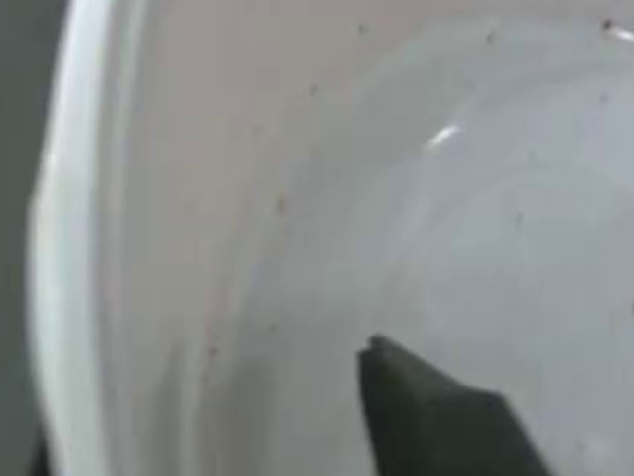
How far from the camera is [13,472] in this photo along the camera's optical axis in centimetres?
15.1

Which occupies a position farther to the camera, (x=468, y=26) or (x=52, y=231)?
(x=468, y=26)

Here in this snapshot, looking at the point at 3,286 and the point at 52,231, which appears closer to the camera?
the point at 52,231

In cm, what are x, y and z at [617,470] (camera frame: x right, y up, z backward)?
(7.1, -4.2, -18.6)

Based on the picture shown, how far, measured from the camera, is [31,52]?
18.2cm

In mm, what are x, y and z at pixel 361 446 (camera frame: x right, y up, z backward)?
(10, -36, -173)

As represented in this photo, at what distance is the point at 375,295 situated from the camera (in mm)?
185

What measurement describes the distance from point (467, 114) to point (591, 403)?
62mm

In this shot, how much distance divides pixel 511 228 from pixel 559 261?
0.013m

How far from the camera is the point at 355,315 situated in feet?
0.597

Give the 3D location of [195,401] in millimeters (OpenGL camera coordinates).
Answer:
(-27, -28, -164)

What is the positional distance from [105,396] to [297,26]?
0.335 feet

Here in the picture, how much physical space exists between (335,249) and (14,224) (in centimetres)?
7.7

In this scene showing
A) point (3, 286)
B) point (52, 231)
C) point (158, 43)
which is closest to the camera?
point (52, 231)

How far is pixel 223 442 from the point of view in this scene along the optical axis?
0.544 ft

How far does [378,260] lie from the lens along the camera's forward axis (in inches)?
7.41

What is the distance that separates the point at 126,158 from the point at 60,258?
0.017m

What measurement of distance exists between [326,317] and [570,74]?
0.086m

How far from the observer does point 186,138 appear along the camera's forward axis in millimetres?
137

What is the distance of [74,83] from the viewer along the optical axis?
90mm

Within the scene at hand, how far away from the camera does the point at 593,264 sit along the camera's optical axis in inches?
7.94

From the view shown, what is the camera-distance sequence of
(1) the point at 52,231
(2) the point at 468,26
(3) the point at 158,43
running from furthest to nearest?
(2) the point at 468,26, (3) the point at 158,43, (1) the point at 52,231
